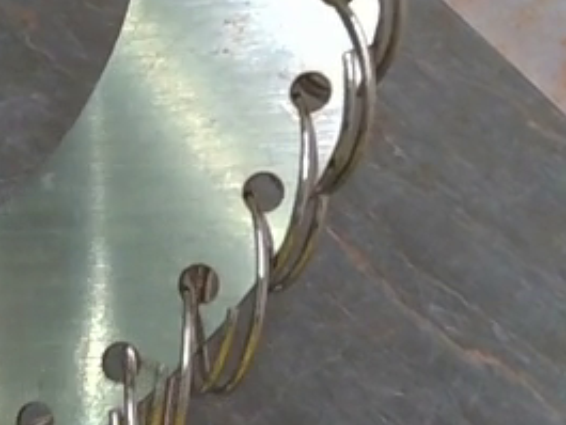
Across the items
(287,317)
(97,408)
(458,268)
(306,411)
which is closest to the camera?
(97,408)

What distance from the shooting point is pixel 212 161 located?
89mm

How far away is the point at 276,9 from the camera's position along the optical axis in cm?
9.0

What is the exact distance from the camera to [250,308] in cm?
9.0

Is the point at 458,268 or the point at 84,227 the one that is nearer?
the point at 84,227

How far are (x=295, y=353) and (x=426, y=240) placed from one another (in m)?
0.143

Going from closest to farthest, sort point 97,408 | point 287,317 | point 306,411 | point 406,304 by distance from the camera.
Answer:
1. point 97,408
2. point 306,411
3. point 287,317
4. point 406,304

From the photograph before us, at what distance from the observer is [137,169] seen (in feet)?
0.297

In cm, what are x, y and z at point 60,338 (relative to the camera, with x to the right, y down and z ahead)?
(-2.4, 1.4, 8.8)

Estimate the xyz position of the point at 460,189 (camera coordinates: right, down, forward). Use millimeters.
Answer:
(108, -14, 546)

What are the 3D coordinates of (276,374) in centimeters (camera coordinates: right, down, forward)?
(-0.3, 6.9, 35.9)

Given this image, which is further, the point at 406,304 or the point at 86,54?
the point at 86,54

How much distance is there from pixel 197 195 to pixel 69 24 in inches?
17.51

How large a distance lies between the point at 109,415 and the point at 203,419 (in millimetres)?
245

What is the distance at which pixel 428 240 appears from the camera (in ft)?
1.600

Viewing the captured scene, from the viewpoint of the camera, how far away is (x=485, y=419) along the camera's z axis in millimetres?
394

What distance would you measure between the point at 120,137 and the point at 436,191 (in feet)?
1.487

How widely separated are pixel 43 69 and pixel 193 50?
389 mm

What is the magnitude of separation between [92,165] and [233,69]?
0.061ft

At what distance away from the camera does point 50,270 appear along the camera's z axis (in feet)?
0.294

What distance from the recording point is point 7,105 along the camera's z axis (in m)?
0.417

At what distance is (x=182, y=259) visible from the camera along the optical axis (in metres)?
0.089
